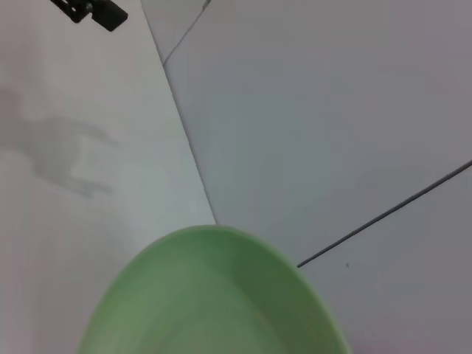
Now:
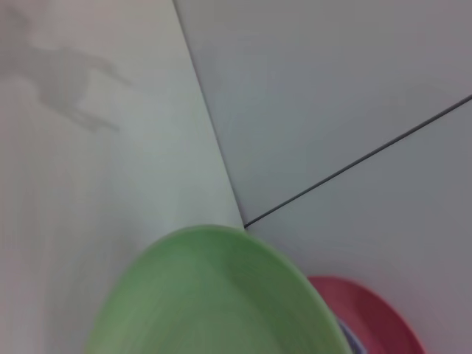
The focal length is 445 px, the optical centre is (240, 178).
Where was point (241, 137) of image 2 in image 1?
[236, 208]
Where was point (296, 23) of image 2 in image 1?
[282, 97]
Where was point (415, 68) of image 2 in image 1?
[401, 141]
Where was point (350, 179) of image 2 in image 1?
[346, 252]
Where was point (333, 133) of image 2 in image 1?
[326, 204]
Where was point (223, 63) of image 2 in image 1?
[215, 135]
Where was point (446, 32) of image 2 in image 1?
[428, 106]
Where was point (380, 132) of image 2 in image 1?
[372, 204]
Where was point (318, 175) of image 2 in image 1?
[314, 248]
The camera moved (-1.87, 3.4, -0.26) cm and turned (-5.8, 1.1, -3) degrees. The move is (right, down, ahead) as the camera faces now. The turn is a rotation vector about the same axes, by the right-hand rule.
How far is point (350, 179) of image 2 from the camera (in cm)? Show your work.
In image 1: (346, 252)
Lens distortion: small
With the camera's turn undone = (346, 252) rotated by (5.8, -1.1, 3) degrees = (333, 211)
Parallax in y = 211 − 179 = 32 px
Pixels from centre = 211 − 178 = 33 px
Depth = (focal length × move down − pixels from centre × move ahead) / parallax = (445 × 3.4 − 33 × (-0.26)) / 32 = (1513 − (-8.58)) / 32 = 1521.58 / 32 = 47.5 cm
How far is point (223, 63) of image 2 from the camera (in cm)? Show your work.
In image 1: (215, 135)
Lens distortion: small
With the camera's turn undone = (215, 135) rotated by (5.8, -1.1, 3) degrees = (209, 87)
Parallax in y = 87 − 63 = 24 px
Pixels from centre = 87 − 178 = -91 px
Depth = (focal length × move down − pixels from centre × move ahead) / parallax = (445 × 3.4 − (-91) × (-0.26)) / 24 = (1513 − 23.66) / 24 = 1489.34 / 24 = 62.1 cm
